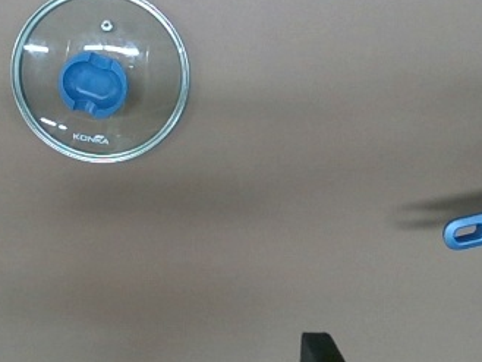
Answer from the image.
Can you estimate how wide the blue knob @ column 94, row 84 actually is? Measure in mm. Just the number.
63
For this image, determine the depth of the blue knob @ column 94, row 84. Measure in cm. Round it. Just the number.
51
